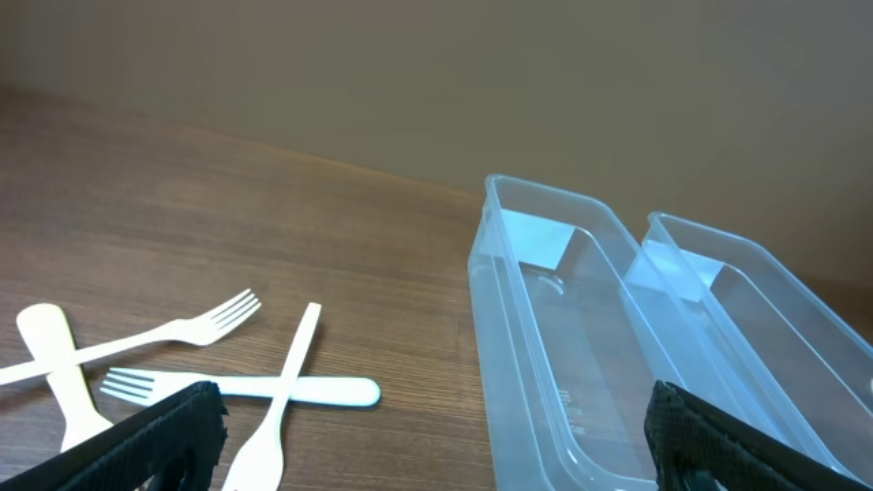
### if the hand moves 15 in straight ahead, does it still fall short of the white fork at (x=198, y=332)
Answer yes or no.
no

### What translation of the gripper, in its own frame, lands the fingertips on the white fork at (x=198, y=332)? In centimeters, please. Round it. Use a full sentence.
The fingertips will meet the white fork at (x=198, y=332) after a gripper-frame move of 16 cm to the left, 11 cm down and 17 cm forward.

